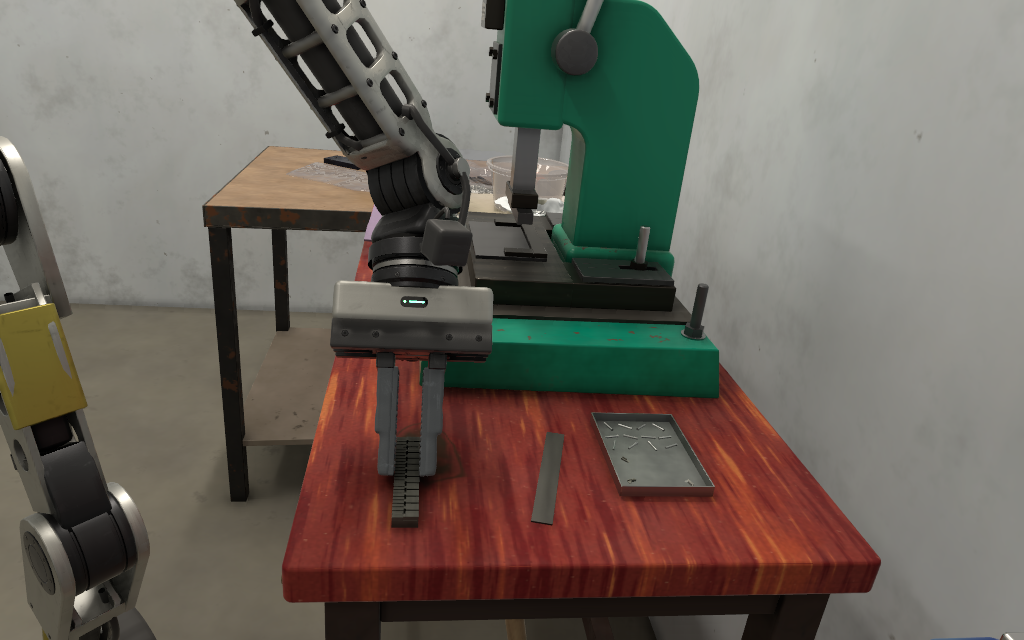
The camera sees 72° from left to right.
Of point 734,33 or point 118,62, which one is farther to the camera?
point 118,62

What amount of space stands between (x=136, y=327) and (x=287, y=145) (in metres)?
0.755

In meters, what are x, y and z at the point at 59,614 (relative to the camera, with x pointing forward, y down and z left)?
(0.742, 0.308, 0.474)

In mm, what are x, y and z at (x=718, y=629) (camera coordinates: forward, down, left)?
(1050, 459, -306)

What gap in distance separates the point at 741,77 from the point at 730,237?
0.235 metres

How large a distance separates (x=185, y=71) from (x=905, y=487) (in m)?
2.194

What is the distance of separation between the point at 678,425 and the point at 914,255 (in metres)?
0.289

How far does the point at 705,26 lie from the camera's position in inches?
46.63

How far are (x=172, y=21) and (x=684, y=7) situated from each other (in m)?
1.561

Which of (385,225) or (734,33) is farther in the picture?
(734,33)

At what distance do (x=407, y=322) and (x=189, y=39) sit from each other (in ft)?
6.617

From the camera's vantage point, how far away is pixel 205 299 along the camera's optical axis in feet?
7.974

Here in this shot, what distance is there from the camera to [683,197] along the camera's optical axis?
1.253 m

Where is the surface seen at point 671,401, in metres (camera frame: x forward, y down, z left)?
(0.641, 0.074, -0.144)

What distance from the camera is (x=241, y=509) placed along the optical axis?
1.522 m

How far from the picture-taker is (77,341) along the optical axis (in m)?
2.143

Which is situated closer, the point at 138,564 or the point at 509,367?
the point at 509,367

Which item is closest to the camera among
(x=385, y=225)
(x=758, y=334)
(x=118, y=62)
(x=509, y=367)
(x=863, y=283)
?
(x=385, y=225)

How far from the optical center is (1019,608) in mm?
540

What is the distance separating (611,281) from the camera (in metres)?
0.689

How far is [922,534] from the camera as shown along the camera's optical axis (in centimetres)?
64.4

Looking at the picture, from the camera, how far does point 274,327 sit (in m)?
2.354

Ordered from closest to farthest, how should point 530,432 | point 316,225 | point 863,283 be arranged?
point 530,432
point 863,283
point 316,225
